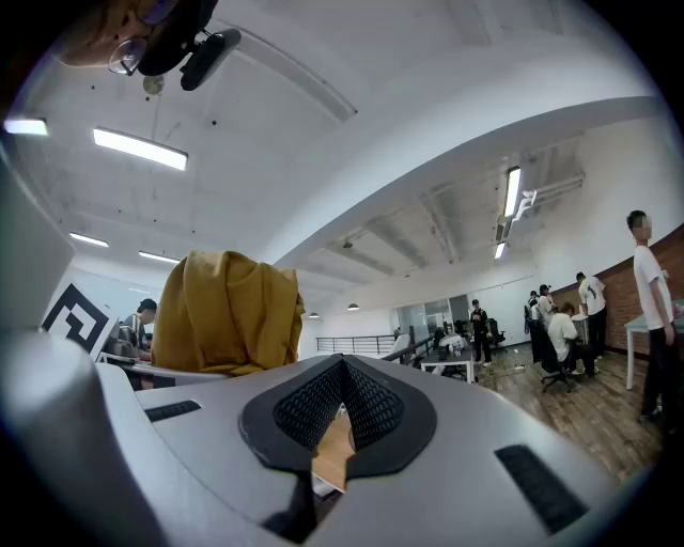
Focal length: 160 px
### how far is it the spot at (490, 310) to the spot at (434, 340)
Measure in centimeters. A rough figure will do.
303

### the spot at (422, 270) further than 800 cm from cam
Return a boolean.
False

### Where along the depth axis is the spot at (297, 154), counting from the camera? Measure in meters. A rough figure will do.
1.75

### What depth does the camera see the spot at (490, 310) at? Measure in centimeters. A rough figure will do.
422

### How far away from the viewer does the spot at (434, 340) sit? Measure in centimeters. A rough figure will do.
321

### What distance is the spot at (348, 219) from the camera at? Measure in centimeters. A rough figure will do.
111

